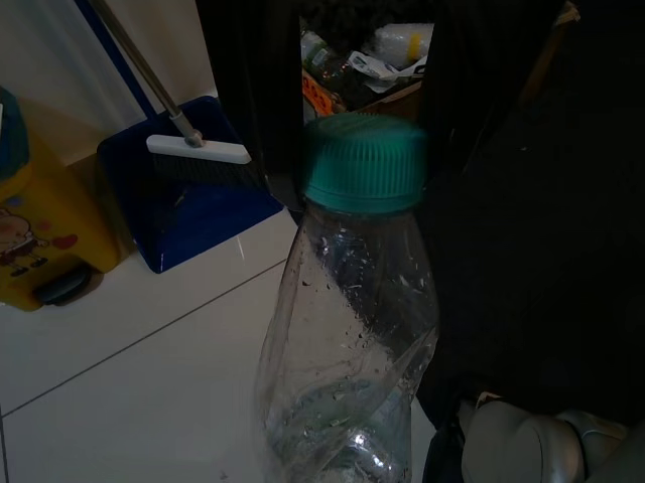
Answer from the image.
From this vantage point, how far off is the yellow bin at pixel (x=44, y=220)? 565 mm
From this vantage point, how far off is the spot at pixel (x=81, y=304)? 693 mm
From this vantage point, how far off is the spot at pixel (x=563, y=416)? 366 mm
